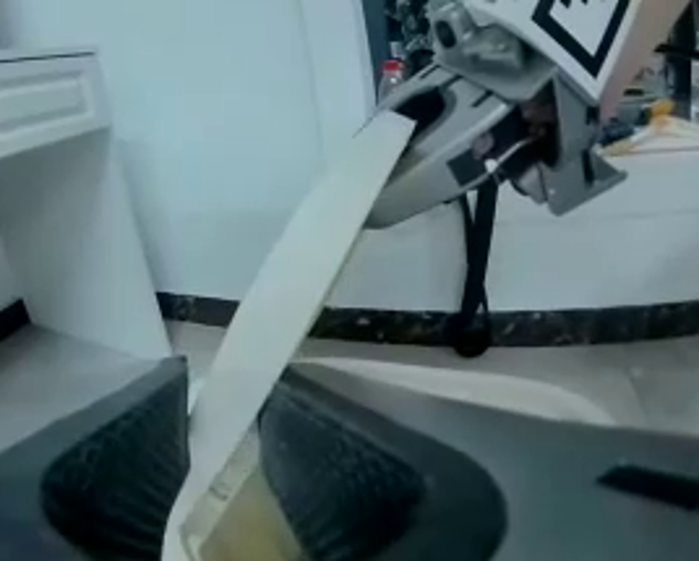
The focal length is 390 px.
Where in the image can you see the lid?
[290, 272]

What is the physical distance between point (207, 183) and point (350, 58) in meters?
0.430

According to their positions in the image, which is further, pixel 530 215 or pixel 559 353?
pixel 559 353

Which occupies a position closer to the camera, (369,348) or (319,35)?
(319,35)

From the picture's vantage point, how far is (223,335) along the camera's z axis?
39.74 inches

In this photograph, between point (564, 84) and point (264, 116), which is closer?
point (564, 84)

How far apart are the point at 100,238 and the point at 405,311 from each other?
0.708m

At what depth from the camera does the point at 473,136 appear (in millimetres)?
189

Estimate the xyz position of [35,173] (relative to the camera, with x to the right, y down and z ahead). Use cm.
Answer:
(-74.3, -22.2, 72.1)

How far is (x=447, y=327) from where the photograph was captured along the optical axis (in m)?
0.921

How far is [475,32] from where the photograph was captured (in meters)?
0.198

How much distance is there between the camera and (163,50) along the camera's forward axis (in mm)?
688

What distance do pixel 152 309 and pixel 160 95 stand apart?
0.507 meters

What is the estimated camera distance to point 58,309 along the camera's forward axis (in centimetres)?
96.2

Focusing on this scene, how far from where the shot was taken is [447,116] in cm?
20.6

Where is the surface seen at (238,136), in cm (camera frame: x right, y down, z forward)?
(-22.7, -30.0, 77.3)

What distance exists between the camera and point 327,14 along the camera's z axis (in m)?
0.616

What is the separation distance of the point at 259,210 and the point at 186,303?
0.376 meters
